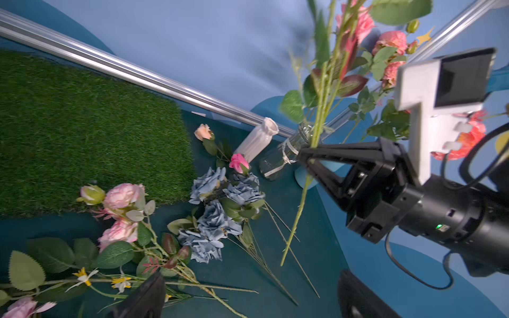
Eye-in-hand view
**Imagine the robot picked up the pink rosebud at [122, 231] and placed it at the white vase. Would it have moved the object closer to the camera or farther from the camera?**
farther

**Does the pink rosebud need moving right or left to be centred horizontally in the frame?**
right

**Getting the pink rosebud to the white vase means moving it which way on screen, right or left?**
right

